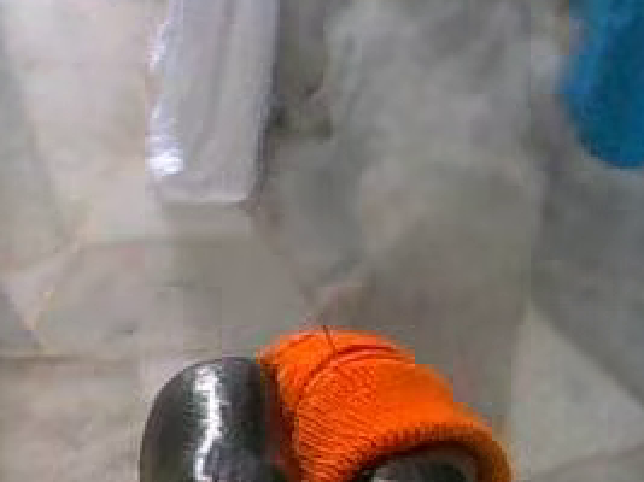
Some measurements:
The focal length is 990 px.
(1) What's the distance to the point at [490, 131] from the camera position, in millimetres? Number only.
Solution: 993
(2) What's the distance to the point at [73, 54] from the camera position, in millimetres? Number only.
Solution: 969
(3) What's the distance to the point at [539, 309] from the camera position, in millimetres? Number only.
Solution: 887
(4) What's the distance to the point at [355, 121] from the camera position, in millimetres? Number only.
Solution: 973
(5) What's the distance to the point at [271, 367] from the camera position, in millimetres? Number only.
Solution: 90
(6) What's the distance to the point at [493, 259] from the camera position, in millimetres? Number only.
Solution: 908
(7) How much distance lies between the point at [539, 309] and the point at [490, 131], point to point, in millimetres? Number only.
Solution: 201
